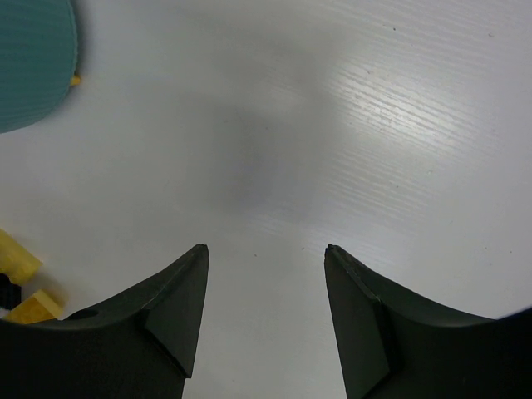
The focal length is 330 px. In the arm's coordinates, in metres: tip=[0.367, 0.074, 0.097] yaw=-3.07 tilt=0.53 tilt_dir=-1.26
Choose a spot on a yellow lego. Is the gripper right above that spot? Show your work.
Yellow lego: at (19, 263)
Where the gripper would land: (287, 182)
Offset right in the picture ~ -0.250 m
Offset up in the picture ~ -0.085 m
Picture right, in the arm's axes = (cos(yaw), sin(yaw)) = (cos(-3.07), sin(-3.07)) = (-0.997, -0.072)
Picture up, in the arm's axes = (-sin(yaw), cos(yaw)) = (0.072, -0.997)
Move = offset right * picture right + offset up * picture up = -0.250 * (-0.997, -0.072) + (-0.085) * (0.072, -0.997) = (0.243, 0.103) m
Target = tip + move = (0.367, 0.074) + (0.243, 0.103) = (0.610, 0.177) m
Length of the move = sqrt(0.243**2 + 0.103**2) = 0.264 m
Lined up (within 0.02 m)? 0.264 >= 0.02, so no
